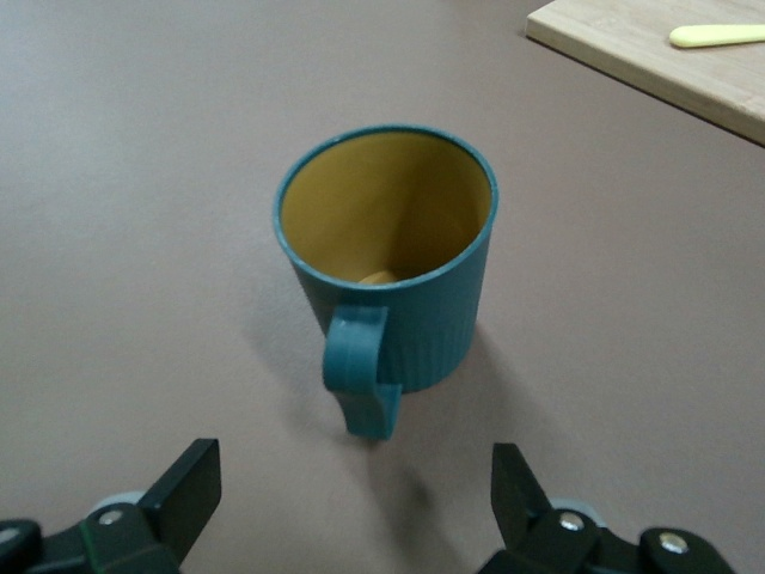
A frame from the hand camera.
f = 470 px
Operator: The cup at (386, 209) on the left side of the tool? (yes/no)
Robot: no
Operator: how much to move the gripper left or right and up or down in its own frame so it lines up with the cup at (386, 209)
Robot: 1.0 cm right, 9.6 cm up.
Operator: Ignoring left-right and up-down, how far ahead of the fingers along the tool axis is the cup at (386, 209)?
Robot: 7.1 cm.
